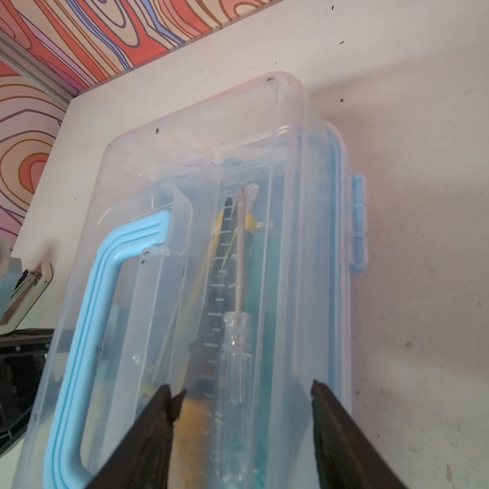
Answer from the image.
Input: how far do my fingers have to go to hit the blue handle @ (140,235), each way
In cm, please. Answer in JSON. Positive means left and up and forward.
Output: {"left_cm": 4.9, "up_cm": 2.6, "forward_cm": 6.9}
